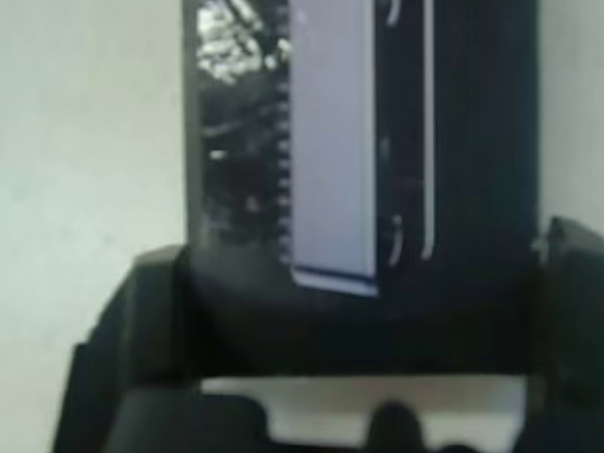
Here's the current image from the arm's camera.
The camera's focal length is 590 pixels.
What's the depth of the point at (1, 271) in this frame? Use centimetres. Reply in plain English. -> Approximately 12.9 cm.
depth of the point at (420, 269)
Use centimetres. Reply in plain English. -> The camera is 9.0 cm from the point at (420, 269).
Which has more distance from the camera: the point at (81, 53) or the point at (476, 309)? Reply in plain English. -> I think the point at (81, 53).
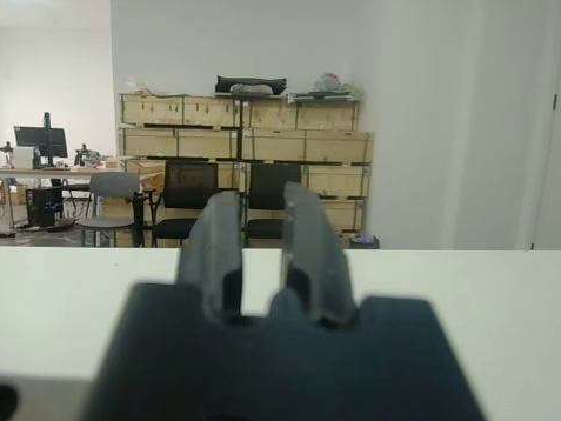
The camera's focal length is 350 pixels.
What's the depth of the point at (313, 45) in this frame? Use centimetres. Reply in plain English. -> Approximately 283.5 cm.
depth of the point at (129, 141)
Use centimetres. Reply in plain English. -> The camera is 260.3 cm from the point at (129, 141).
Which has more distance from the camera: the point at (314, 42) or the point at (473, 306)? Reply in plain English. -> I think the point at (314, 42).
